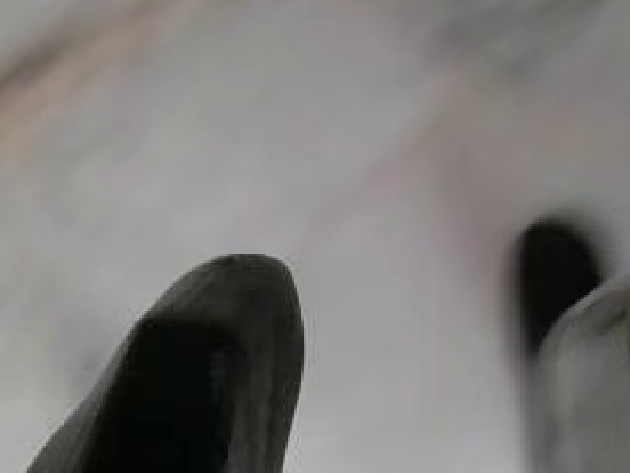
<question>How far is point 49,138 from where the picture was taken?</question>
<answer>717 mm.</answer>
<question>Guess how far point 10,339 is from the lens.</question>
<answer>723 mm.</answer>
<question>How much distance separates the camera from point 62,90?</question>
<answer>717 mm.</answer>
